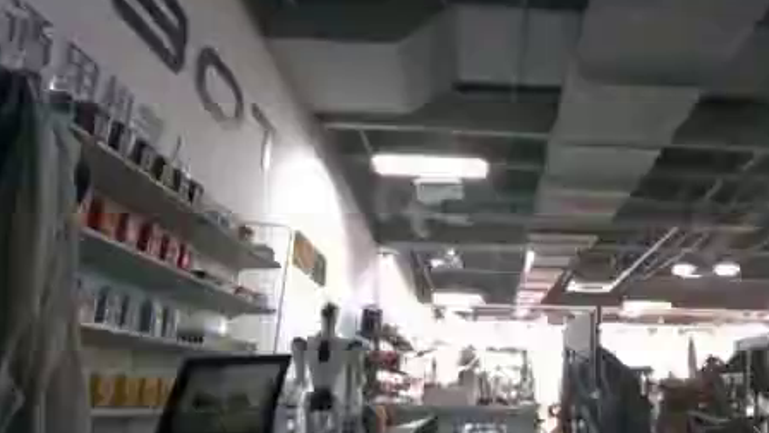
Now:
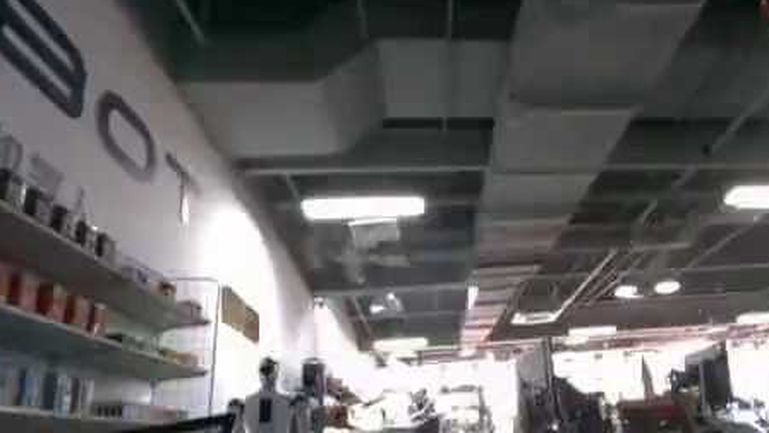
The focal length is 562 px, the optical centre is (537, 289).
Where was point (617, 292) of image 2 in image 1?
[674, 270]
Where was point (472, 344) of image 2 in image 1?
[527, 305]
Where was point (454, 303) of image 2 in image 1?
[511, 264]
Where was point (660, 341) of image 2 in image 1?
[716, 322]
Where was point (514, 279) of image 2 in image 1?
[572, 247]
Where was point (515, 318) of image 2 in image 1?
[571, 285]
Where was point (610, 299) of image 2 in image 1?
[667, 276]
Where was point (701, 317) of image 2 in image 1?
[761, 302]
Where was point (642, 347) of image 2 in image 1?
[698, 327]
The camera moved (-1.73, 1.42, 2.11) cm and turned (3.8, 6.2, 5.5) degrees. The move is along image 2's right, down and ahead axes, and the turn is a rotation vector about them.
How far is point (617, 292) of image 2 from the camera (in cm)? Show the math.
Match in image 1: (674, 270)
Lens distortion: small
With the camera's turn undone = (674, 270) rotated by (-3.8, -6.2, -5.5) degrees = (610, 297)
Parallax in x = 610 − 617 = -7 px, too small to triangulate
Depth ≈ 156.9 cm
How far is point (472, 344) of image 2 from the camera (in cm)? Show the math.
Match in image 1: (527, 305)
Lens distortion: small
With the camera's turn undone = (527, 305) rotated by (-3.8, -6.2, -5.5) degrees = (469, 347)
Parallax in x = 469 − 472 = -3 px, too small to triangulate
Depth ≈ 151.6 cm
